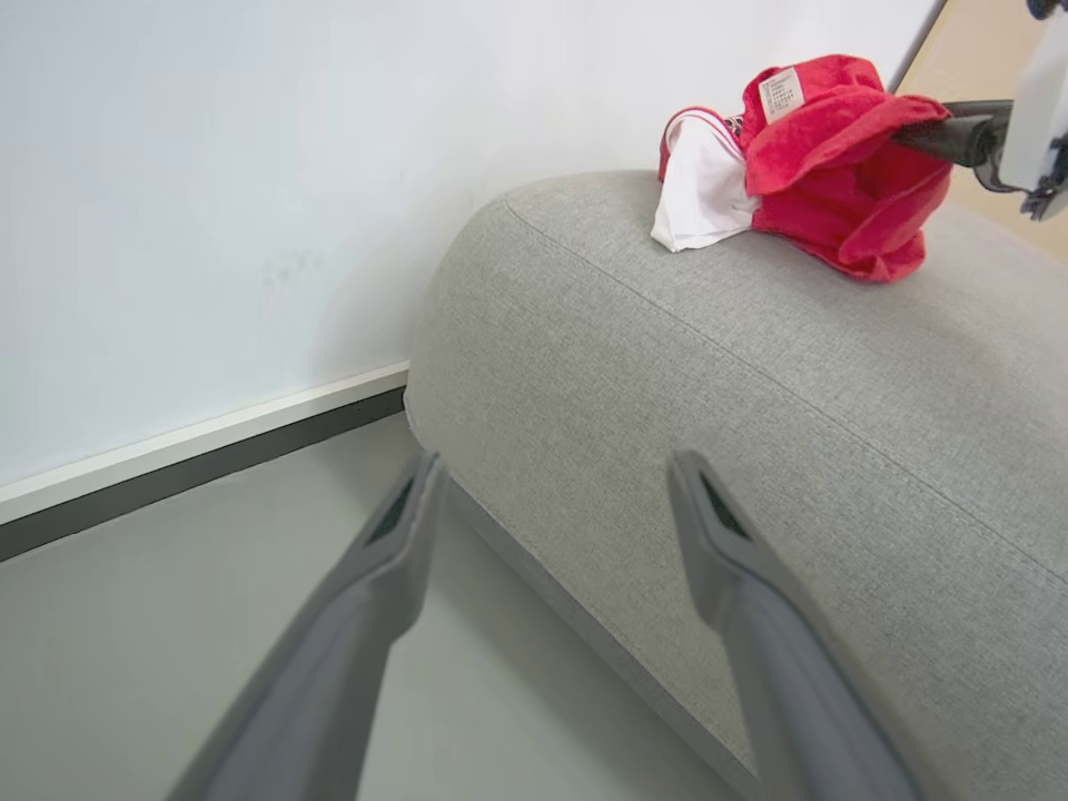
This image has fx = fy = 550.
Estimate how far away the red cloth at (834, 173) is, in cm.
35.3
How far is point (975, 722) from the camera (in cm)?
26.1
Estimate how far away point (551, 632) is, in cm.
51.3
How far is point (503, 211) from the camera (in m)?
0.406
